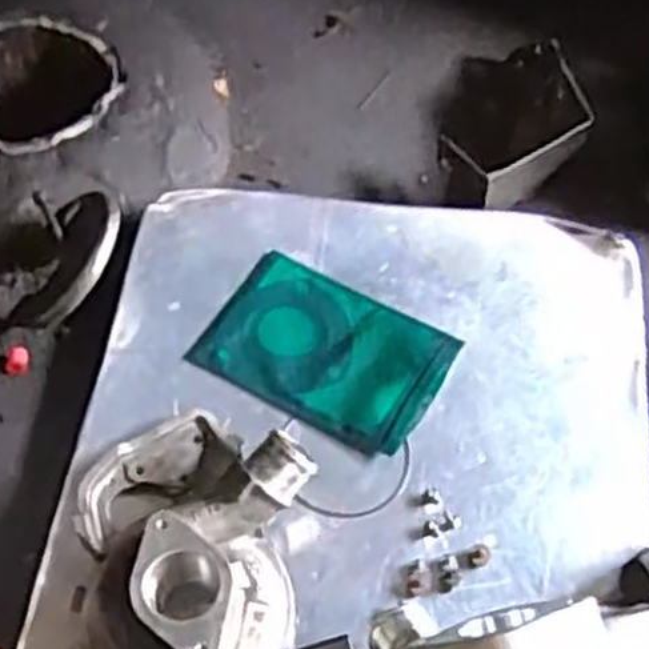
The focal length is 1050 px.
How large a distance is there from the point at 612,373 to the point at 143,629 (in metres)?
0.419

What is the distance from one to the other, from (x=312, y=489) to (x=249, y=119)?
41.9 cm

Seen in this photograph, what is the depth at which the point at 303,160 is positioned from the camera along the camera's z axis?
1.025 metres

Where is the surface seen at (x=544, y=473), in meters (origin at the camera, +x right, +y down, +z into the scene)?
(0.166, 0.113, 0.779)

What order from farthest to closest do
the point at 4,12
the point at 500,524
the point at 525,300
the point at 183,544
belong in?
1. the point at 4,12
2. the point at 525,300
3. the point at 500,524
4. the point at 183,544

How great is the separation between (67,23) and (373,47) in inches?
12.06

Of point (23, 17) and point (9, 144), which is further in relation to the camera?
point (23, 17)

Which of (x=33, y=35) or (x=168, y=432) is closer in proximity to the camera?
(x=168, y=432)

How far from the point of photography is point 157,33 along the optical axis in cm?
106.4

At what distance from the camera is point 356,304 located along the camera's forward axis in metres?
0.854

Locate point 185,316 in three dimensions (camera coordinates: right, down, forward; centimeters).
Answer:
(-11.1, -0.6, 85.7)

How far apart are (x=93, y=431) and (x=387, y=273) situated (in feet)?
0.881

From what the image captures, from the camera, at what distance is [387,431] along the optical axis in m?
0.785

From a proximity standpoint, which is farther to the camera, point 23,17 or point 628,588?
point 23,17

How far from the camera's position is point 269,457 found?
70.4cm

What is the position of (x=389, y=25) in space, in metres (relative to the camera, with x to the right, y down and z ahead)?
(0.070, -0.314, 1.127)

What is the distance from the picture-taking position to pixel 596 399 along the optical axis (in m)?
0.818

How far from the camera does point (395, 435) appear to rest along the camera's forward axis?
78.3 cm

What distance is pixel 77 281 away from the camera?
2.702 ft

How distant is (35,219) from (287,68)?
1.049ft

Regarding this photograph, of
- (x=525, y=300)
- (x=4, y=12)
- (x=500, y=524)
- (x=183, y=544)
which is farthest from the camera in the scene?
(x=4, y=12)

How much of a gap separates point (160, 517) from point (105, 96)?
45.9cm

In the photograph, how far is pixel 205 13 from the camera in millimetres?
1117
